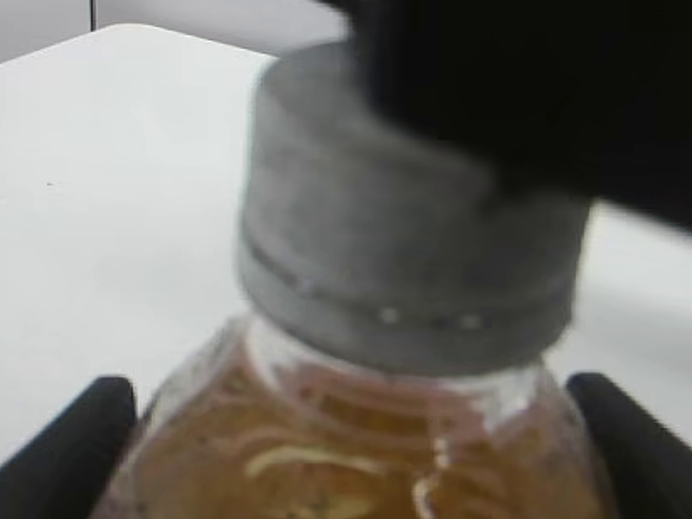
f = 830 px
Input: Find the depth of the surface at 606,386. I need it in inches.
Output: Depth: 4.5 in.
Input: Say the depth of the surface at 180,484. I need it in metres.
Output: Estimated at 0.080 m.
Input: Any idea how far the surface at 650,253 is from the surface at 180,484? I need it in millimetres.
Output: Approximately 428 mm.
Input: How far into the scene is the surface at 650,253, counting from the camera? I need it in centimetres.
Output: I'd estimate 46.5 cm.
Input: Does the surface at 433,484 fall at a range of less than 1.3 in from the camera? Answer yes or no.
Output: No
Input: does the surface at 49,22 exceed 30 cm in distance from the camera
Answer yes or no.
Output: Yes
